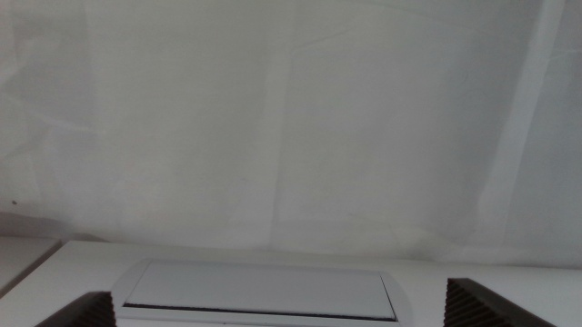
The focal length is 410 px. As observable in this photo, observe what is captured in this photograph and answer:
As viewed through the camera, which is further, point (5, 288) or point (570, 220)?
point (570, 220)

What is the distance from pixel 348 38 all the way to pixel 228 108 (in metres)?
0.17

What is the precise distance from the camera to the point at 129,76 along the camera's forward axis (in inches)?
19.77

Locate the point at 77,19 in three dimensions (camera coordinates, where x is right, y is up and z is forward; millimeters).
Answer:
(-246, 167, 479)

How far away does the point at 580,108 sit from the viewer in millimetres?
520

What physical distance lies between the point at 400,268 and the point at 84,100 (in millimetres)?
465

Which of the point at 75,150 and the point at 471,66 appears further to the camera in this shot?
the point at 75,150

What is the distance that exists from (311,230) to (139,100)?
285mm

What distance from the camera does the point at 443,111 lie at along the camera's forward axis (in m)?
0.52

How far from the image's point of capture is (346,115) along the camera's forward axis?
1.699 feet

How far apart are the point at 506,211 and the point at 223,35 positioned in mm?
442

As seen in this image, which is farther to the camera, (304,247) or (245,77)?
(304,247)

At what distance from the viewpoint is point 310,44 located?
1.590 feet

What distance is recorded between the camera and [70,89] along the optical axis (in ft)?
1.67

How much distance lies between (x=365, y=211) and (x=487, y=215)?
0.17 metres

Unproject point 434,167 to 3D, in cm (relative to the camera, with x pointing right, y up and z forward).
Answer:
(19.0, -0.5, 54.7)

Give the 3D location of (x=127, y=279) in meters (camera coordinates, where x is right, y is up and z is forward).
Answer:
(-0.192, -0.136, 0.488)

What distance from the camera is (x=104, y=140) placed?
53.5 centimetres

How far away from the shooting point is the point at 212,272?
514 mm

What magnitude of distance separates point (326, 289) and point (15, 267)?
383 millimetres

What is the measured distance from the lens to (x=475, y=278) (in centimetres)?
54.9
